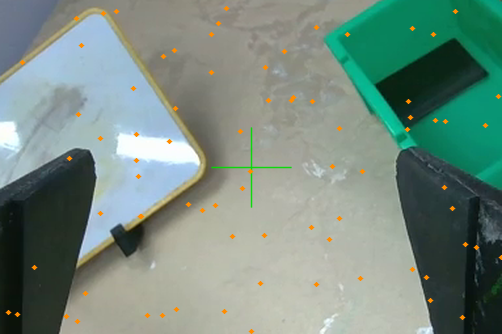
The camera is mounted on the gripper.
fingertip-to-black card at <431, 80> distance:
341 millimeters.
